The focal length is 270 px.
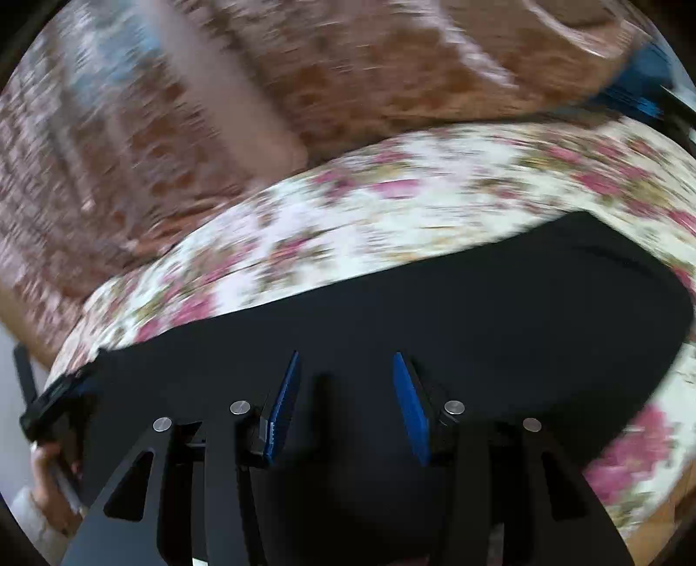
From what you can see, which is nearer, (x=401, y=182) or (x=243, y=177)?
(x=401, y=182)

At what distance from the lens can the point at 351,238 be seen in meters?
0.257

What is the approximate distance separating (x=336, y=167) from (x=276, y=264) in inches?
9.11

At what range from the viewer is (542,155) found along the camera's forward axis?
0.820 feet

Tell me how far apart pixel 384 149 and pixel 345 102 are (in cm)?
12.1

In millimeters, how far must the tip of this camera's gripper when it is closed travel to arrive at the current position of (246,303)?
149

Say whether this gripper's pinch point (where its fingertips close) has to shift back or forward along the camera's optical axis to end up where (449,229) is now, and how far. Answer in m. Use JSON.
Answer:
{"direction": "forward", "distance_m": 0.090}

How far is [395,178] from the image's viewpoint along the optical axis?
1.055ft

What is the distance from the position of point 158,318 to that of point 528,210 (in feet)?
1.453

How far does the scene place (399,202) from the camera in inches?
10.96

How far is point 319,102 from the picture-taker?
0.398 m

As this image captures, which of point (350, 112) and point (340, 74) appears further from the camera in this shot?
point (350, 112)

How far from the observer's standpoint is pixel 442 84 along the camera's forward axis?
1.067 ft

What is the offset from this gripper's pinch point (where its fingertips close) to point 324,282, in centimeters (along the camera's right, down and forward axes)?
(-2.1, -4.4, 9.4)

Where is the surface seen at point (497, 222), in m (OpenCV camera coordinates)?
(0.131, -0.061, 0.204)

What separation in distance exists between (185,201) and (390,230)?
489mm

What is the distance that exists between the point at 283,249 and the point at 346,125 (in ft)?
1.067

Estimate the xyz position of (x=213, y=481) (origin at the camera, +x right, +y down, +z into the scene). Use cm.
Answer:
(-3.2, 4.5, 4.6)

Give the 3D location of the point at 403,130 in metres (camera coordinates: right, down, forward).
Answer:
(0.112, -0.323, 0.462)

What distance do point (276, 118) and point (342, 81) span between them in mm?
136

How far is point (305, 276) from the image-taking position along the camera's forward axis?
0.238 meters

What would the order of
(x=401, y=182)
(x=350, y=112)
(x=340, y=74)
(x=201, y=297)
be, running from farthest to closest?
(x=350, y=112), (x=340, y=74), (x=401, y=182), (x=201, y=297)

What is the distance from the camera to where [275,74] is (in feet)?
1.095

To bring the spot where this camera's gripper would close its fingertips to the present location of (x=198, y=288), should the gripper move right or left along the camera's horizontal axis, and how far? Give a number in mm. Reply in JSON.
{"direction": "left", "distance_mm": 188}

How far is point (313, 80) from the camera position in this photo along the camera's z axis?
357 mm

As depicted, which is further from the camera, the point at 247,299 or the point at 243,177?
the point at 243,177

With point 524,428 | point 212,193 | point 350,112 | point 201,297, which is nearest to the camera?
point 524,428
